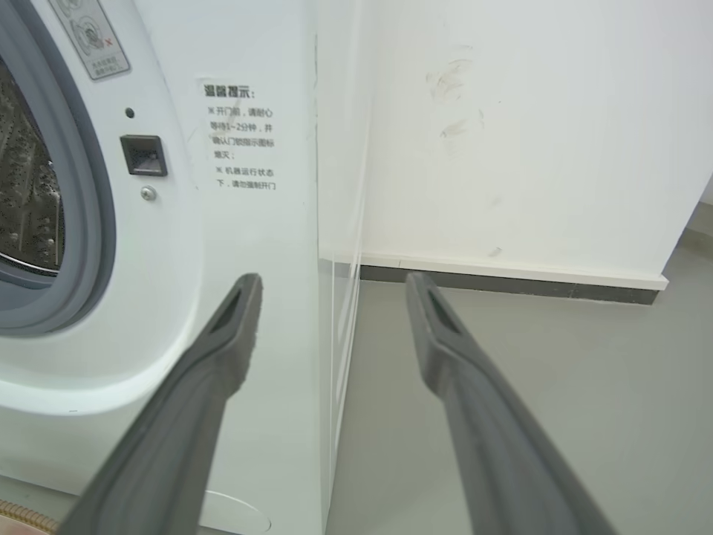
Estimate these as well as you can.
pixel column 384, row 42 → the grey gasket located at column 78, row 290 length (cm) = 63.4
pixel column 140, row 267 depth from viewpoint (cm) = 24.0
camera range to the white wall located at column 523, row 149 (cm) = 73.2
the grey gasket located at column 78, row 290 z-depth (cm) = 25.2
pixel column 145, row 112 range from camera (cm) = 18.1
depth at pixel column 59, row 288 (cm) = 25.5
